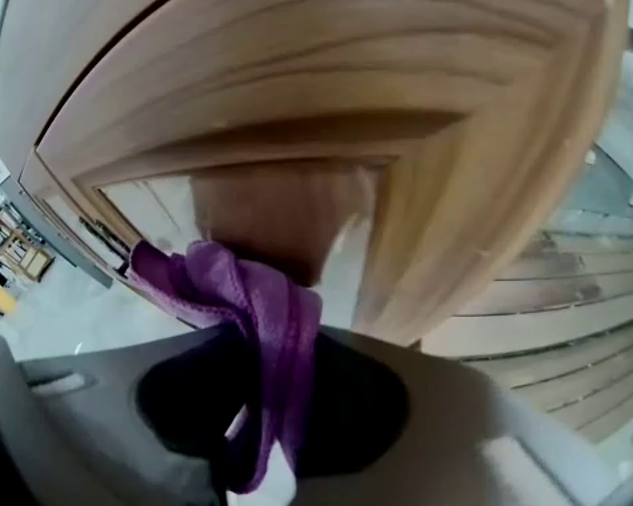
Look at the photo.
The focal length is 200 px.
Prompt: Give me the range from the camera to point (168, 164). Use mm.
Response: 69

Prompt: Give me the range from the camera to point (140, 125). Use mm.
Response: 51

Prompt: Give me the range from the camera to point (295, 148). Use mm.
Response: 60

Prompt: Give me the range from the camera to point (132, 188). Use mm.
Response: 85

